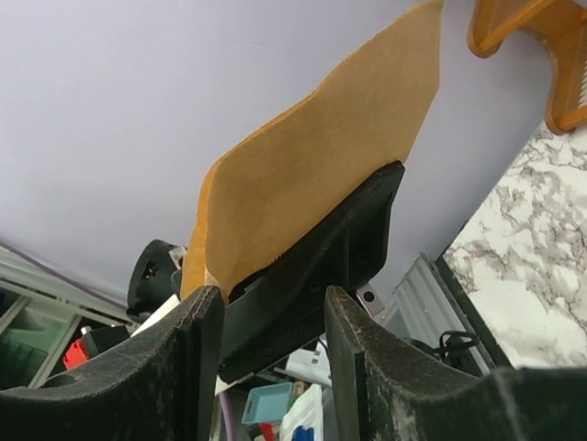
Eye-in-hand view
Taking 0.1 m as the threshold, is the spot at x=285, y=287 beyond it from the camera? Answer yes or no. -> yes
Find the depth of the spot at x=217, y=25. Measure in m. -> about 0.592 m
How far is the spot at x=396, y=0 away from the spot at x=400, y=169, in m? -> about 0.504 m
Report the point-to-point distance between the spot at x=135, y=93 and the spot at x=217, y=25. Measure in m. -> about 0.150 m
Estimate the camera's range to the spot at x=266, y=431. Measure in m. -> about 0.957 m
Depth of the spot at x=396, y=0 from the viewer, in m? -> about 0.588 m
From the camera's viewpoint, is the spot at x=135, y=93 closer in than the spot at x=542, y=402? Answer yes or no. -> no
